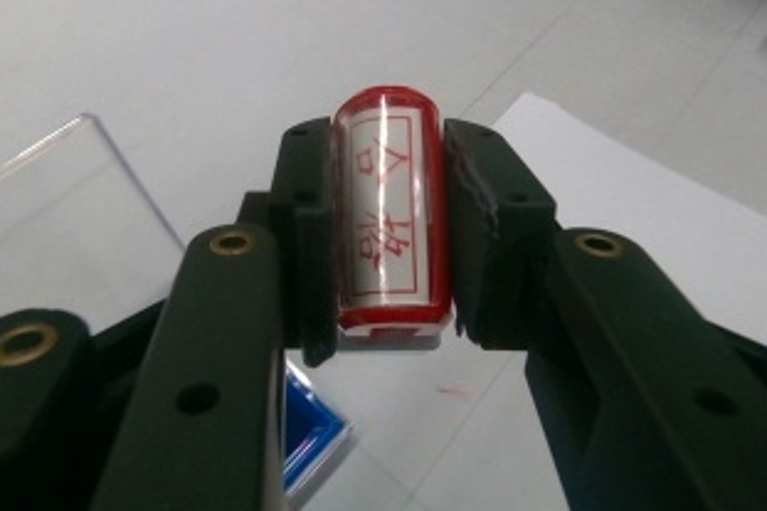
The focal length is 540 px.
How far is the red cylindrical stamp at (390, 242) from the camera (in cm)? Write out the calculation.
True size ≈ 5.0 cm
Endpoints: (383, 87), (395, 338)
Size in the image = √((395 - 383)² + (338 - 87)²) = 251 px
Depth = focal length × true size / size in the image = 540 × 5.0 / 251 = 10.8 cm
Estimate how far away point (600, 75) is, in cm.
31.2
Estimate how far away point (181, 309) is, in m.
0.065
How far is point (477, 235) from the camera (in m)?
0.090
